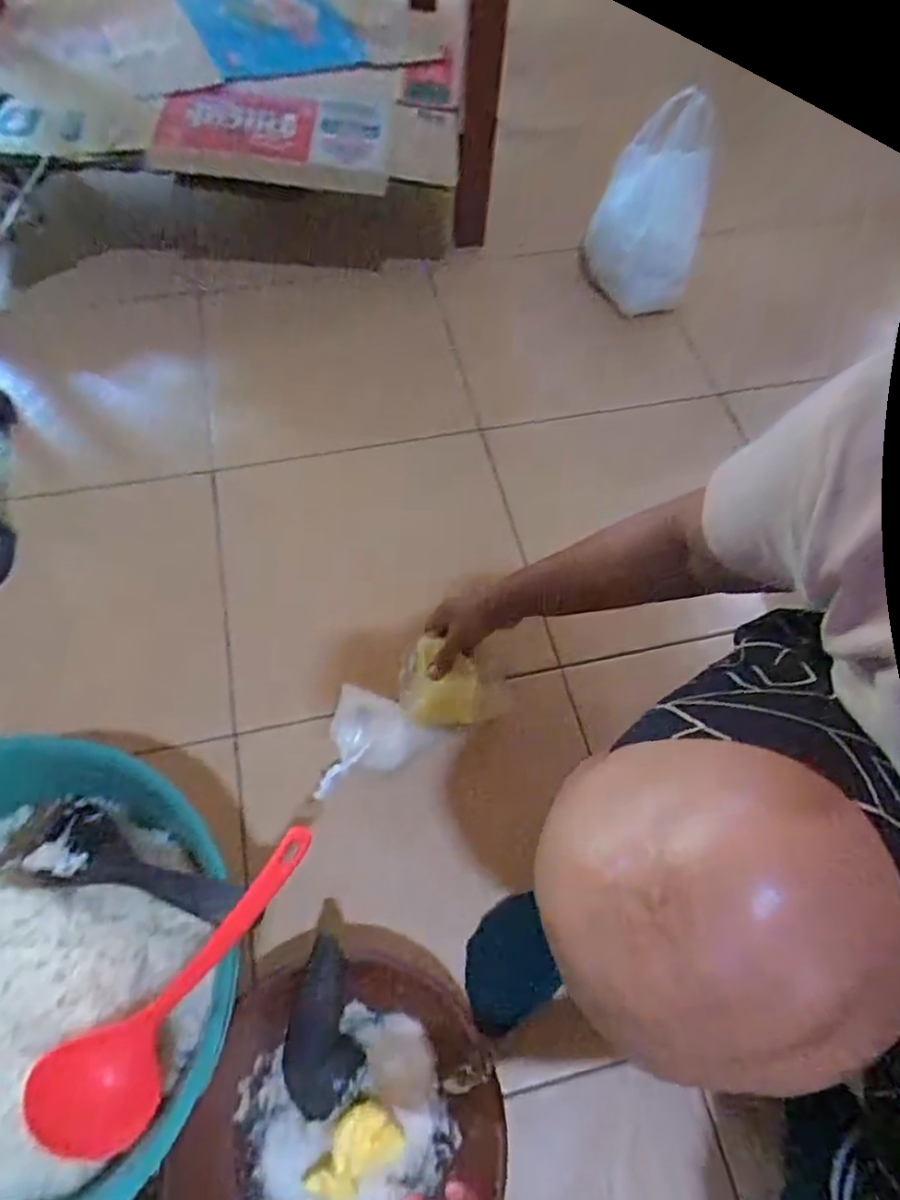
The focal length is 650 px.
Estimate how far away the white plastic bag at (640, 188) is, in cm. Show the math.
Opposite edges: (694, 87), (619, 313)
Real size ~ 37.6 cm
Size in pixels = sqrt((694 - 619)**2 + (313 - 87)**2) = 238 px
Distance = focal length * real size / size in pixels = 650 * 37.6 / 238 = 102.7 cm
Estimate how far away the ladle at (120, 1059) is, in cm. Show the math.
Opposite edges: (23, 1112), (309, 847)
Real size ~ 28.5 cm
Size in pixels = sqrt((309 - 23)**2 + (1112 - 847)**2) = 390 px
Distance = focal length * real size / size in pixels = 650 * 28.5 / 390 = 47.5 cm
